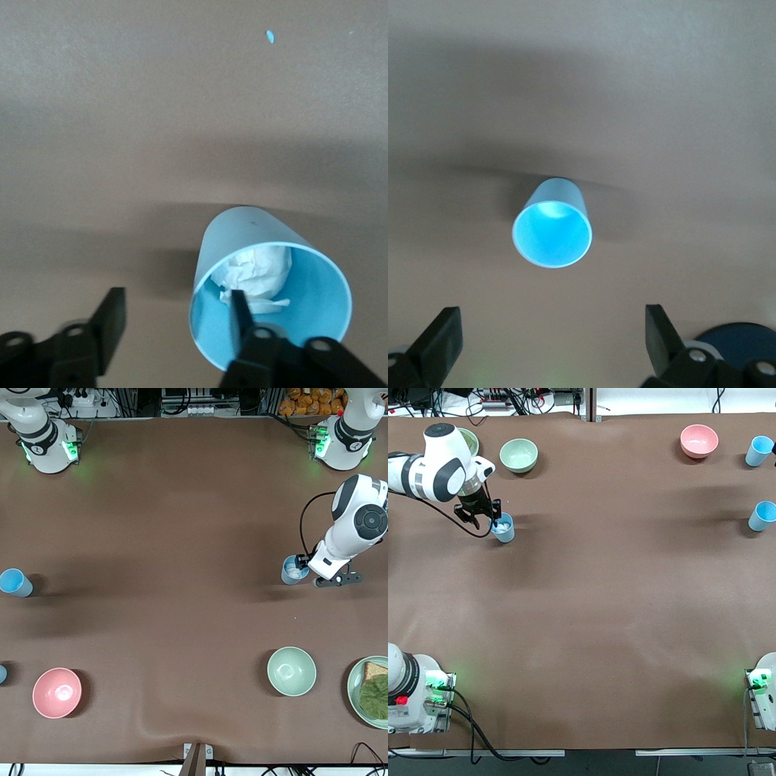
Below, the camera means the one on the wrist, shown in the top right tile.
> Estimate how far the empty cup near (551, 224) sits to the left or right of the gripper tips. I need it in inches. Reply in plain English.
The side offset from the fingertips to the empty cup near (551, 224) works out to 0.6in left.
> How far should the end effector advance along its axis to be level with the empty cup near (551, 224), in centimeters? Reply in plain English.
The approach-axis offset between the TCP and the empty cup near (551, 224) is 21.5cm.
